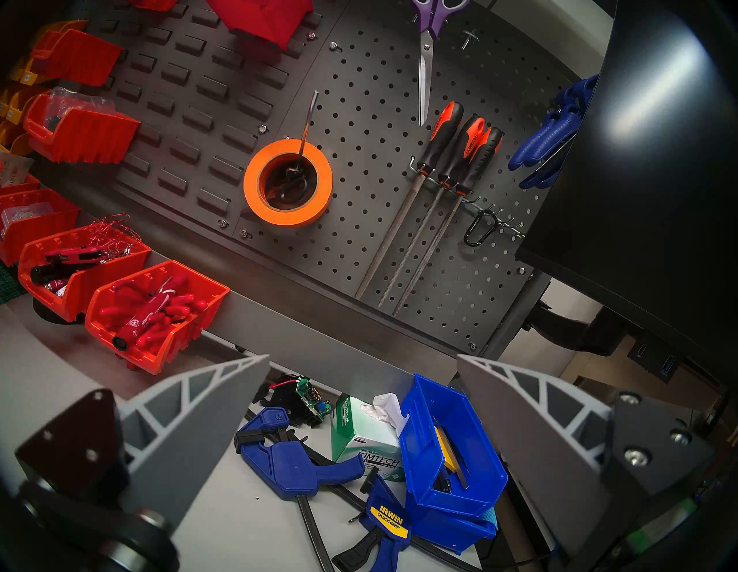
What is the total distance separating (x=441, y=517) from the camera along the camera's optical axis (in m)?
0.313

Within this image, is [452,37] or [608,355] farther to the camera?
[452,37]

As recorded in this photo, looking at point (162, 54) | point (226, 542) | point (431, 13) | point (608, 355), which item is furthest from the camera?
point (162, 54)

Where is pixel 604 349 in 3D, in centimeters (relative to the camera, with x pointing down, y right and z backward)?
(8.0, 29.3, -30.0)

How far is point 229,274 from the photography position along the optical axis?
443mm

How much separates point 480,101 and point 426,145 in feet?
0.351

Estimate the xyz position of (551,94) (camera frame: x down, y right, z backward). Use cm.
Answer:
(-29.8, 29.5, -37.7)

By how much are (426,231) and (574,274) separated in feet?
0.756

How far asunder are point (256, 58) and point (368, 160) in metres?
0.222

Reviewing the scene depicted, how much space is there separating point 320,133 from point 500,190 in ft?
0.926

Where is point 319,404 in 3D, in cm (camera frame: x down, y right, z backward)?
(20.2, -7.4, -45.9)

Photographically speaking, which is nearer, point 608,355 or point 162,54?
point 608,355

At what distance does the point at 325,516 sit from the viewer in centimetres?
31.9

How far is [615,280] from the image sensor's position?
0.637 feet

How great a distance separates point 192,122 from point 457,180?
0.398 m

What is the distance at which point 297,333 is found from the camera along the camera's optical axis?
0.428 metres

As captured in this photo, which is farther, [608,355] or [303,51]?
[303,51]

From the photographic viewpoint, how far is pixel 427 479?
300mm

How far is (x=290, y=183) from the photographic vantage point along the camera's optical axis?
1.233ft

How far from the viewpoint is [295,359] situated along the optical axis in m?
0.441

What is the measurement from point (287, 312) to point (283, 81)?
0.350 meters

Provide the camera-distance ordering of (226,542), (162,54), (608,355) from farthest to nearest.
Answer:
(162,54) → (608,355) → (226,542)

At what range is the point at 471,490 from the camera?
0.341 metres
